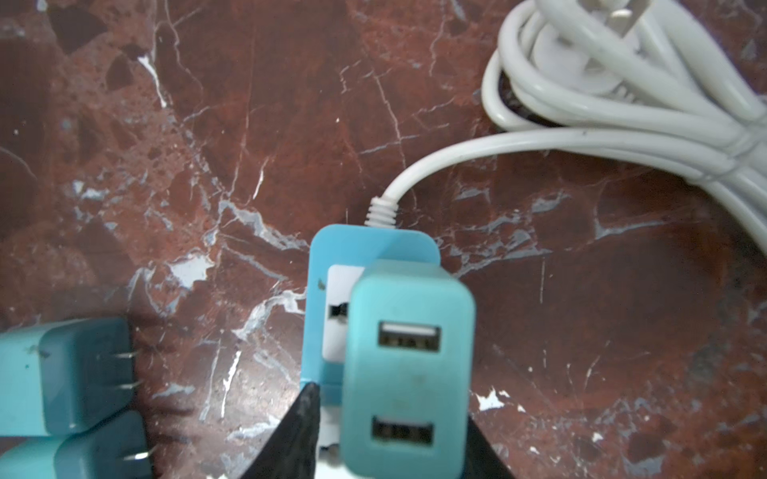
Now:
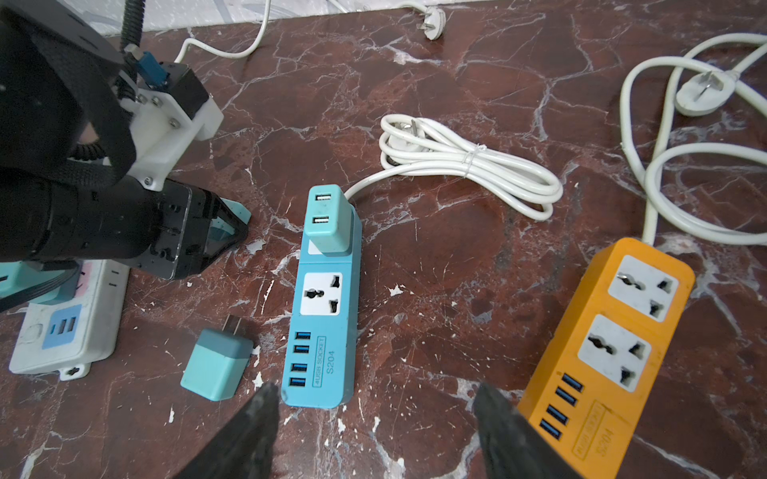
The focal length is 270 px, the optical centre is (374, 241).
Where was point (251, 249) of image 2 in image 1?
[182, 276]
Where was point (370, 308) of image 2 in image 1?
hidden
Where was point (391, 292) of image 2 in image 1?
[481, 403]
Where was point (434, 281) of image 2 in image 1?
[566, 391]
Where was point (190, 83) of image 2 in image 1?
moved
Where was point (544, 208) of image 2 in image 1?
out of view
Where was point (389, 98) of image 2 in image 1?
out of view
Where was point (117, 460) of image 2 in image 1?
out of view
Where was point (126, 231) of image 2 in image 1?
moved
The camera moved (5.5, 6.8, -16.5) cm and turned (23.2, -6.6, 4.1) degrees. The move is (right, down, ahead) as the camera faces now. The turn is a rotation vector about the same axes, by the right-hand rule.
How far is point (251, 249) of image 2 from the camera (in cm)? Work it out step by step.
Match in image 1: (182, 276)
Lens distortion: small
Without the rotation = (182, 276) rotated by (-23.2, 6.6, -4.1) degrees = (208, 407)
Shift in y = 407 - 249 = 158 px
Pixels from centre = 407 - 241 = 166 px
Depth = (focal length * move down - pixels from centre * move ahead) / shift = (270 * 6.8 - 166 * (-16.5)) / 158 = (1836 - (-2739)) / 158 = 4575 / 158 = 29.0 cm
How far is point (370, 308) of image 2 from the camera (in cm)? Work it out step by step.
Match in image 1: hidden, so can't triangulate
Depth by eye ≈ 24.7 cm
